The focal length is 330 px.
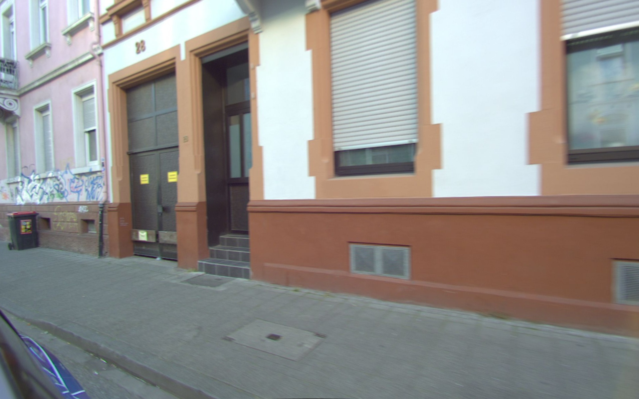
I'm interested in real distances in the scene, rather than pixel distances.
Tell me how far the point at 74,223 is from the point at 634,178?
413 inches

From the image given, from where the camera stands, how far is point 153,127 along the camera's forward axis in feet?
22.6

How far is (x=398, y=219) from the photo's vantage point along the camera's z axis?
3906 mm

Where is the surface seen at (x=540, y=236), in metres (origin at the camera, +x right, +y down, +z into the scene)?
(2.16, 0.35, 3.17)

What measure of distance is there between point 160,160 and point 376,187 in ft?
16.0

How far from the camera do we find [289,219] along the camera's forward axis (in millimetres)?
4746

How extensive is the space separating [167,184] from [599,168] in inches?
264

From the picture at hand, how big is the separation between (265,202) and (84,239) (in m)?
5.74

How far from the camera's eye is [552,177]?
3165mm

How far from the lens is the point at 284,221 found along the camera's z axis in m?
4.81

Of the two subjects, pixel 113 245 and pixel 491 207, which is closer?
pixel 491 207

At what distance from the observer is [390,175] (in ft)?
13.7

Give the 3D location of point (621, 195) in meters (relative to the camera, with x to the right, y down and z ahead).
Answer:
(2.69, -0.03, 2.92)

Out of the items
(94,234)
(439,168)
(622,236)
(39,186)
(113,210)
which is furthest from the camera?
(39,186)

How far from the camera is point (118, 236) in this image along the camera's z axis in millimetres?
7325

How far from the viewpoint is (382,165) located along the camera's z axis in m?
4.31

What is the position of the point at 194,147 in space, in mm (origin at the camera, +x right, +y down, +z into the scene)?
(-2158, -889, 5957)

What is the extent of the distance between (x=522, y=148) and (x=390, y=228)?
158 cm

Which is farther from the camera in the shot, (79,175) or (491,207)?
(79,175)

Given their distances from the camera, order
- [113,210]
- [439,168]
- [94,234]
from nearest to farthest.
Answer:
[439,168], [113,210], [94,234]

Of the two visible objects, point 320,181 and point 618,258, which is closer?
point 618,258

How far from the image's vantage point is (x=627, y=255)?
2841 mm

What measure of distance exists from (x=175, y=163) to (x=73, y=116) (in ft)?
12.9
